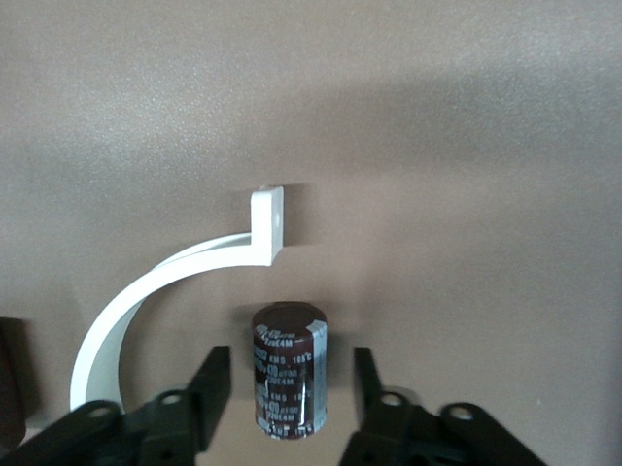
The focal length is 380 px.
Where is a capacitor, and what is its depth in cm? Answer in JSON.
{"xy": [290, 330], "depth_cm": 13.7}
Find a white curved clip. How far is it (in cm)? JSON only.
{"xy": [256, 248], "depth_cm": 12.7}
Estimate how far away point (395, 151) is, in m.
0.141
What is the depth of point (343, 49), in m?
0.132
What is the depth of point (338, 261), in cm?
15.5
